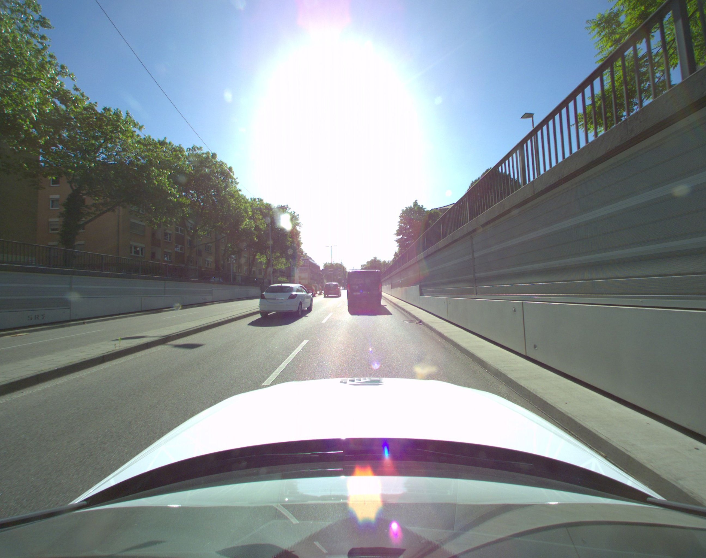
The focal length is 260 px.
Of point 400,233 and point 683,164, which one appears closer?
point 683,164

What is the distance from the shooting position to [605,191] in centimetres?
295

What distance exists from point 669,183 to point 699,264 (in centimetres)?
74

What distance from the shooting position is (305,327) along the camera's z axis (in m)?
8.77

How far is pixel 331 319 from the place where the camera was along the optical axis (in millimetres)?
10440

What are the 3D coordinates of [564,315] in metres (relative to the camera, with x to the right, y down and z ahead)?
(2.76, 0.51, 3.54)

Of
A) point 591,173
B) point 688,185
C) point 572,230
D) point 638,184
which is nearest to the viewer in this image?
point 688,185

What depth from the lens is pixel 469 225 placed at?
631 cm

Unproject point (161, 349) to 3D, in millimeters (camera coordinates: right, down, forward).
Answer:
(-4591, 1651, 6166)

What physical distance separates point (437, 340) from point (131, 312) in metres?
18.4

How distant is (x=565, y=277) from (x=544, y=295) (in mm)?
508

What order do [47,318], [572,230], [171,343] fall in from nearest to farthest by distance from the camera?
[572,230] < [171,343] < [47,318]

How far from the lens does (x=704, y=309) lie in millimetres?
2090

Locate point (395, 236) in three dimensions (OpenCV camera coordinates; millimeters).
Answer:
(7116, -7610, 49585)

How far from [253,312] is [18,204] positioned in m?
26.0

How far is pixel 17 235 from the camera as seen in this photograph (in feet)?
70.3

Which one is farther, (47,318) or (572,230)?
(47,318)

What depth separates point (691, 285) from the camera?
2208mm

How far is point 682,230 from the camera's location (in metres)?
2.27

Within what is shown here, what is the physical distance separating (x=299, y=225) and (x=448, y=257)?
5793cm

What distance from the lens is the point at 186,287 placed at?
69.5ft

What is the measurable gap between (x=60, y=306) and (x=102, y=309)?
1.95 m

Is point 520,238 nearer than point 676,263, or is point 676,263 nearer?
point 676,263
